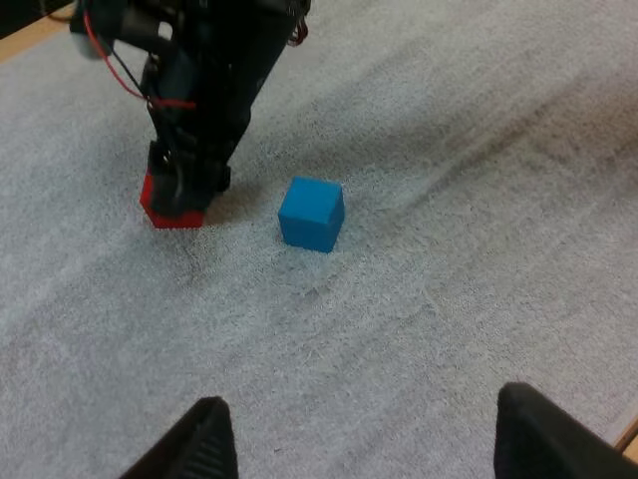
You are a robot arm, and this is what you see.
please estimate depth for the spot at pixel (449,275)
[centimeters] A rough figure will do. 46 cm.
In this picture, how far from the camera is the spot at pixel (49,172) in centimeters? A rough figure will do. The depth is 55 cm.
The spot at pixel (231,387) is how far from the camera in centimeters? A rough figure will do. Looks like 42 cm.
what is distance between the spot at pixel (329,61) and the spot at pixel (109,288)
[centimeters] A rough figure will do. Close to 31 cm.
